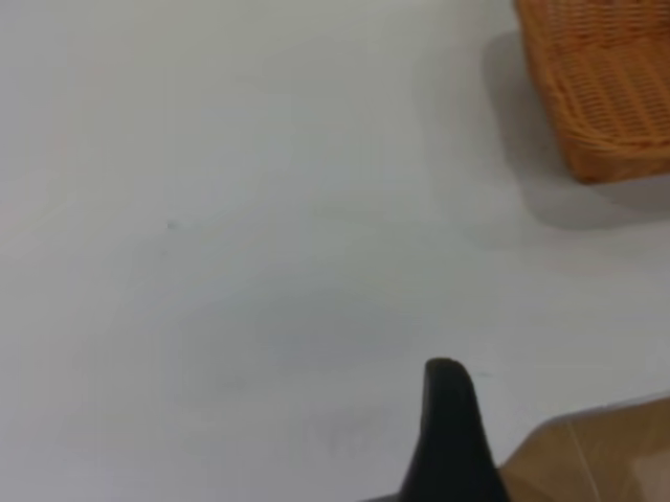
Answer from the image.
**Question:** Camera-to-brown floor at (607, 454) range?
A. 100 centimetres
B. 48 centimetres
**Answer:** A. 100 centimetres

**Question:** Work out whether pixel (44, 52) or pixel (590, 230) is the more distant one.
A. pixel (590, 230)
B. pixel (44, 52)
**Answer:** B. pixel (44, 52)

**Question:** From this vantage point, how far off is pixel (575, 274)?
A. 21 centimetres
B. 46 centimetres
C. 4 centimetres
D. 10 centimetres
**Answer:** B. 46 centimetres

**Question:** Give me the range from the camera to pixel (632, 486).
A. 66 centimetres
B. 149 centimetres
C. 223 centimetres
D. 99 centimetres
**Answer:** D. 99 centimetres

**Question:** Checking: how far is pixel (598, 364) from my camera right now?
A. 10 centimetres
B. 17 centimetres
C. 43 centimetres
D. 27 centimetres
**Answer:** C. 43 centimetres

**Question:** Quick one: pixel (587, 297) nearer the lens than pixel (308, 47)?
A. Yes
B. No
**Answer:** A. Yes

**Question:** How far is the brown floor at (607, 454) away from pixel (44, 52)?
A. 177 centimetres
B. 94 centimetres
C. 334 centimetres
**Answer:** B. 94 centimetres

**Question:** How distant is pixel (632, 486) from pixel (575, 274)?
A. 38 centimetres
B. 21 centimetres
C. 69 centimetres
D. 12 centimetres
**Answer:** C. 69 centimetres

